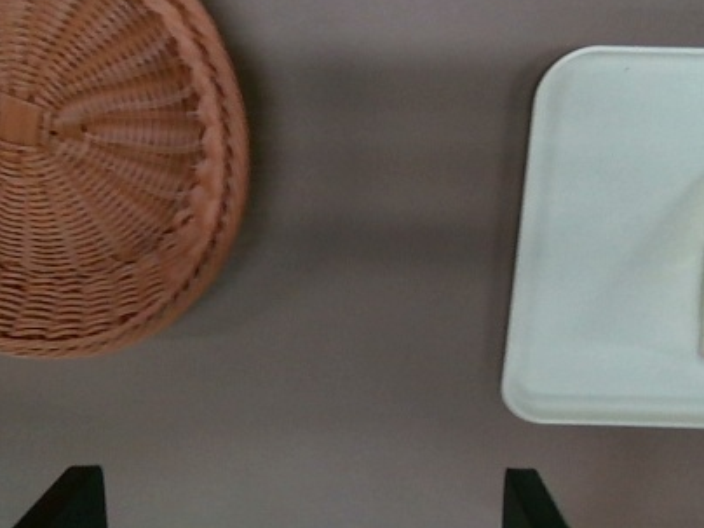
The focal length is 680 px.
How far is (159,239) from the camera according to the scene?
1.456ft

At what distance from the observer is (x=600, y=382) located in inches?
19.12

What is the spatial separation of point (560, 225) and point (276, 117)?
0.638 feet

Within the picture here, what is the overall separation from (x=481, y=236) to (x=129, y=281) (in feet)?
0.77

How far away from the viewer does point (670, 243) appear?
1.436ft

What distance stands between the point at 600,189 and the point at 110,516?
47.0 centimetres

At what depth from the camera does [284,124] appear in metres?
0.42

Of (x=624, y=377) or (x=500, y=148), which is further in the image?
(x=624, y=377)

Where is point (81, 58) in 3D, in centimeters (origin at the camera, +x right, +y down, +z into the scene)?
(-15.9, -12.1, 39.6)

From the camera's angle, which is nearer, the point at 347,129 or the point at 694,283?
the point at 347,129

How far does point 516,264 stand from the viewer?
0.45 metres

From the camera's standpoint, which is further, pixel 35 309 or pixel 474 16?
pixel 35 309

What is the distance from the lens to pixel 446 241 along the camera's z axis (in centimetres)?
44.8

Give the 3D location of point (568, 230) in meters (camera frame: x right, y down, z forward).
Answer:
(0.142, -0.022, 0.438)

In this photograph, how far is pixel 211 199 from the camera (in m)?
0.40

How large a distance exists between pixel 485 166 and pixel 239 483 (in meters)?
0.32

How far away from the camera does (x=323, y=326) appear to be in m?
0.48
